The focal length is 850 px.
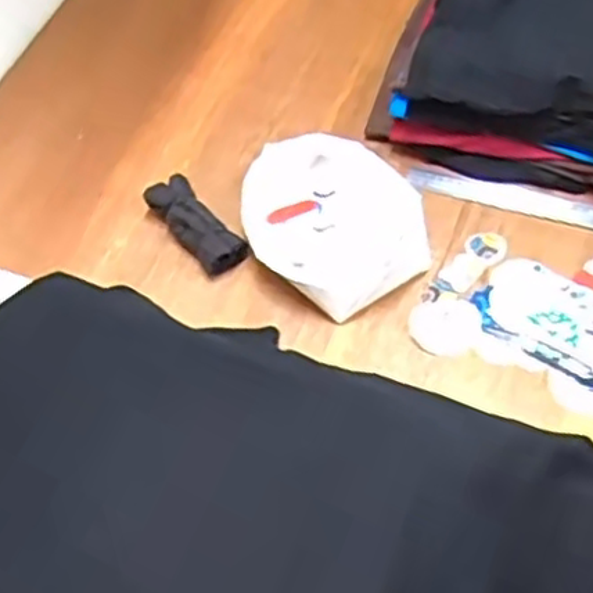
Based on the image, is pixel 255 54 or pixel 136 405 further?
pixel 255 54

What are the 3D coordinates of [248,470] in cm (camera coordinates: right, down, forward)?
(-3.9, 14.4, 72.8)

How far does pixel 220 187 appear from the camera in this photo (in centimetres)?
94.8

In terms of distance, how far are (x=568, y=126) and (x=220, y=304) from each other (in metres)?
0.390

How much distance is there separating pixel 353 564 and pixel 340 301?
0.796 feet

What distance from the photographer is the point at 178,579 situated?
2.370ft

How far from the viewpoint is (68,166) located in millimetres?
981

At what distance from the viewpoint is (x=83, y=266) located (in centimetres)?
90.9

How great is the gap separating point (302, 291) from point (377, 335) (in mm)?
83

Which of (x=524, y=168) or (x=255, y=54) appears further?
(x=255, y=54)

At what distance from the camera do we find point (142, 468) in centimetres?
72.7

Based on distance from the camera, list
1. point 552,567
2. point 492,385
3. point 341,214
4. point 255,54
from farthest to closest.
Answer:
point 255,54
point 341,214
point 492,385
point 552,567

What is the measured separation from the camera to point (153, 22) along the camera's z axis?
108.6 cm

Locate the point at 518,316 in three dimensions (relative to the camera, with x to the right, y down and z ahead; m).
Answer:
(0.213, 0.019, 0.811)

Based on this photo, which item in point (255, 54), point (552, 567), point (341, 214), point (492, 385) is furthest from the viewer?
point (255, 54)

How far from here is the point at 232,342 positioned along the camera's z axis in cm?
72.0

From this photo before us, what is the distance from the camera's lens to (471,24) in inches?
40.56

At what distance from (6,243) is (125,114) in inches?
7.88

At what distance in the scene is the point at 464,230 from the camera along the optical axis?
33.98 inches

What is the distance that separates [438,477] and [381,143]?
0.381 m

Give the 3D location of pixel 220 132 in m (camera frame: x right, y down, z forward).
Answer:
(-0.085, -0.184, 0.947)

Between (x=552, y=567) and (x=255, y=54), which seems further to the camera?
(x=255, y=54)

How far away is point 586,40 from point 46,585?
842mm
